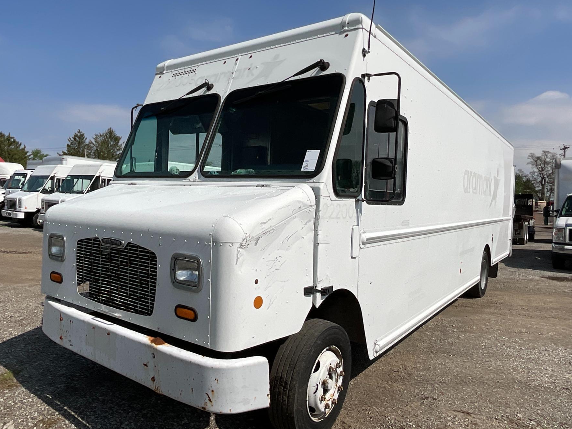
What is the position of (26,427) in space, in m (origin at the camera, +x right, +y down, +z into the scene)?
(-1.88, 1.54, 3.34)

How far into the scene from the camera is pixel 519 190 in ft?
223

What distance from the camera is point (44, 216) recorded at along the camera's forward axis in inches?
147

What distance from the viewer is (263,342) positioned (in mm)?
2805

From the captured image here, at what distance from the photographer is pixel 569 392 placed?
14.3 ft

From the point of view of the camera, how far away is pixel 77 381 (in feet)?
13.6

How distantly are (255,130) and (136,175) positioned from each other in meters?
1.43

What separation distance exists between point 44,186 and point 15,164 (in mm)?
17731

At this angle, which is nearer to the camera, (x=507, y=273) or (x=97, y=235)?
(x=97, y=235)

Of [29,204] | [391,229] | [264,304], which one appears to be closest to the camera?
[264,304]

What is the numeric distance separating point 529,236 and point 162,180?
21.0 m

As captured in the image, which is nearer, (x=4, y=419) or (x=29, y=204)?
(x=4, y=419)

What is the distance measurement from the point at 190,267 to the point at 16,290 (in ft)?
20.5

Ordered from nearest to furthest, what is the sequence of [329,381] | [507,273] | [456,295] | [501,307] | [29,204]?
[329,381], [456,295], [501,307], [507,273], [29,204]

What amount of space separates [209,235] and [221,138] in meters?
1.41

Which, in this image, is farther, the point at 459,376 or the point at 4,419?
the point at 459,376

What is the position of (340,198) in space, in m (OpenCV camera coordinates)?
(0.40, -0.12, 3.39)

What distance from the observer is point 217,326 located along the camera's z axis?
2639 mm

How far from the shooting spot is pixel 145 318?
119 inches

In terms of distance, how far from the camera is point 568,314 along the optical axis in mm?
7337

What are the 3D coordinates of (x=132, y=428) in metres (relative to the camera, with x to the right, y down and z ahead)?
(-1.11, 1.56, 3.37)

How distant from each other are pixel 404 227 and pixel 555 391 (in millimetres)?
2036

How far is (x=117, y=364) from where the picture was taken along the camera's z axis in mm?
3074
